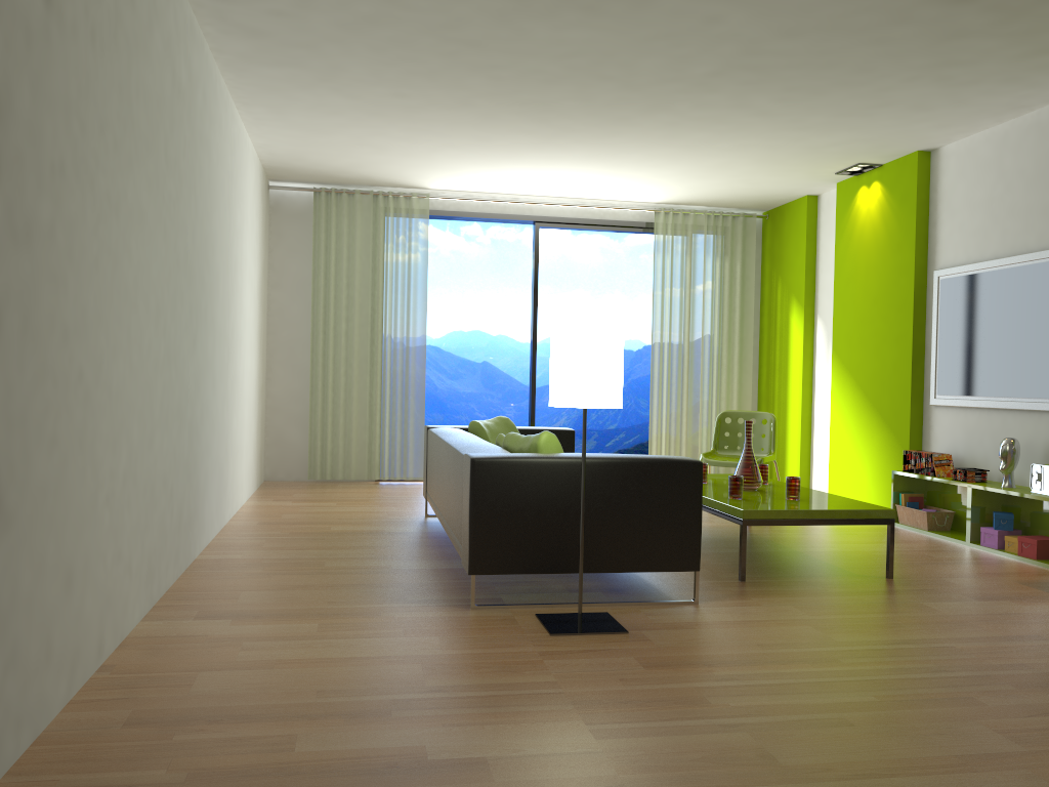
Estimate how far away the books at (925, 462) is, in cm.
610.8
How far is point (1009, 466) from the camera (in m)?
5.344
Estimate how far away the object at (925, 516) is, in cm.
613.3
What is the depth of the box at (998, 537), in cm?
540.4
